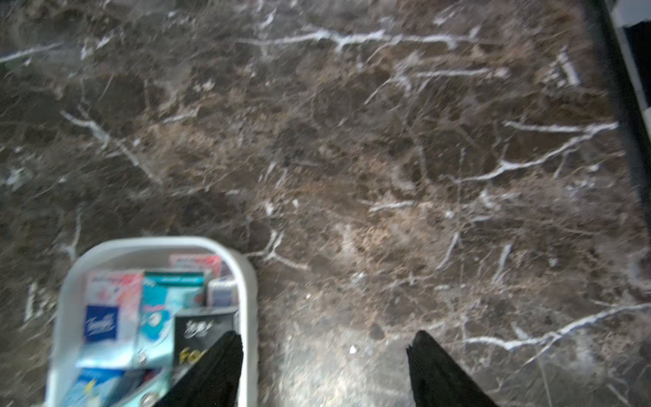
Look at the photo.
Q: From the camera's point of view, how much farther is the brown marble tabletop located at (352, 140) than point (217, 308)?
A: 2.7 in
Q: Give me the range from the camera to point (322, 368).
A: 9.4 in
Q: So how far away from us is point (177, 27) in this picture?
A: 11.7 in
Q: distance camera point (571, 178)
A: 9.7 in
